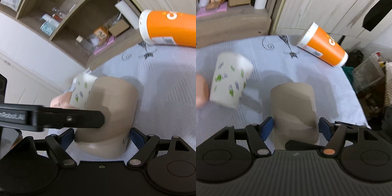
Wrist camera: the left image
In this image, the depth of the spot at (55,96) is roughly 1.477 m.
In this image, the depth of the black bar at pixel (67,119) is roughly 0.095 m.
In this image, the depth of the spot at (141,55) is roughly 0.240 m.
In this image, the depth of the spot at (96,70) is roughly 0.367 m.
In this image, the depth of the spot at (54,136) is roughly 0.099 m.
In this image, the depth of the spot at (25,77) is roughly 1.215 m.
